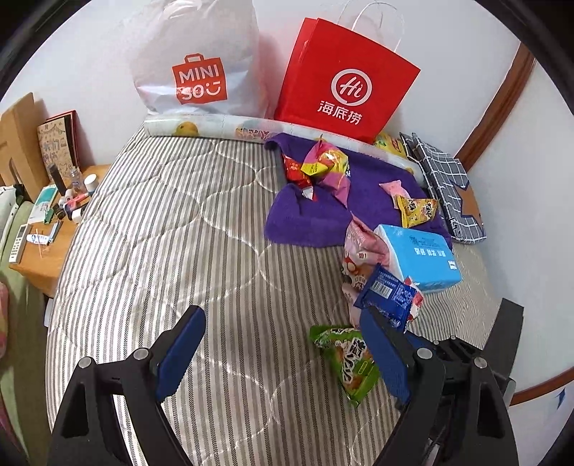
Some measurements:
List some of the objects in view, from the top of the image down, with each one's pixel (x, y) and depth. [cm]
1. red paper bag: [337, 79]; 32.0 cm
2. yellow snack packet: [383, 141]; 47.8 cm
3. pink snack bag: [325, 162]; 30.3 cm
4. checkered cloth: [442, 172]; 49.6 cm
5. red snack packet: [294, 174]; 28.7 cm
6. pink snack bag: [394, 189]; 39.1 cm
7. yellow snack packet: [414, 212]; 35.0 cm
8. purple towel: [293, 218]; 24.9 cm
9. pink snack bag: [363, 249]; 21.9 cm
10. blue tissue pack: [426, 257]; 24.5 cm
11. blue snack packet: [393, 298]; 20.0 cm
12. green snack bag: [346, 351]; 17.0 cm

